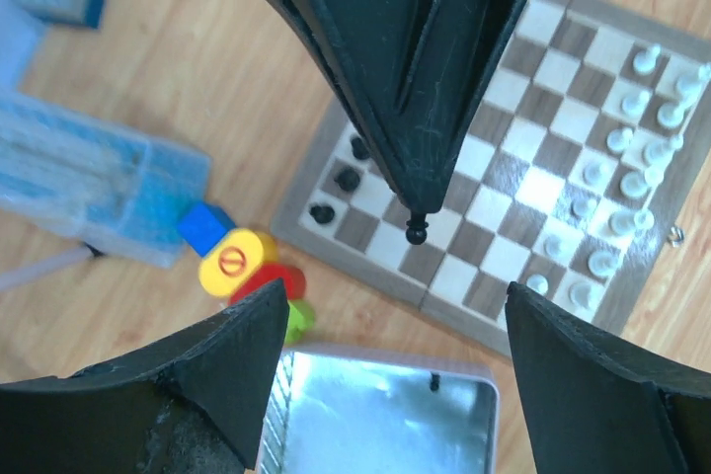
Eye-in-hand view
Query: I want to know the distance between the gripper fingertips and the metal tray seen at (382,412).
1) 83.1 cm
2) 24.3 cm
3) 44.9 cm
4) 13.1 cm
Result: 2) 24.3 cm
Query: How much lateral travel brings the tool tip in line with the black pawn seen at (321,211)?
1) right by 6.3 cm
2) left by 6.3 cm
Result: 2) left by 6.3 cm
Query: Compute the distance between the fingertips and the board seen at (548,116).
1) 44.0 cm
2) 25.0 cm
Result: 2) 25.0 cm
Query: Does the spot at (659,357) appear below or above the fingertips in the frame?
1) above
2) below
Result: 2) below
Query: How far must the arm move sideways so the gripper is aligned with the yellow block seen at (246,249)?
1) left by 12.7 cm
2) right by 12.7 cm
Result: 1) left by 12.7 cm
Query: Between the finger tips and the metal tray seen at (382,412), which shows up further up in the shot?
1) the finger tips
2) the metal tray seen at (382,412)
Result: 1) the finger tips
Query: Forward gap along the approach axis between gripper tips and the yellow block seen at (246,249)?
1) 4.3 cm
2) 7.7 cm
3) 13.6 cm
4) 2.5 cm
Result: 3) 13.6 cm
